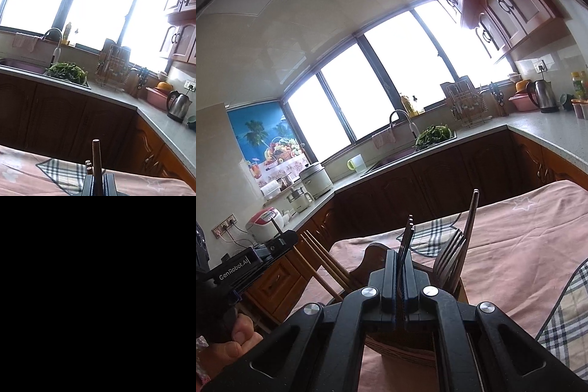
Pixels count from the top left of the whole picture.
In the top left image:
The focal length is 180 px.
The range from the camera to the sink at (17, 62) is 5 ft.
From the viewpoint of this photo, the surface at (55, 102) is 4 ft away.
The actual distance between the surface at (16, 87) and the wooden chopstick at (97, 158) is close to 4 ft.
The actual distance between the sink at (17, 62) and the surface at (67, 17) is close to 2 ft.
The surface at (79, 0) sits 6 ft from the camera.
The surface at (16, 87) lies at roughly 4 ft from the camera.
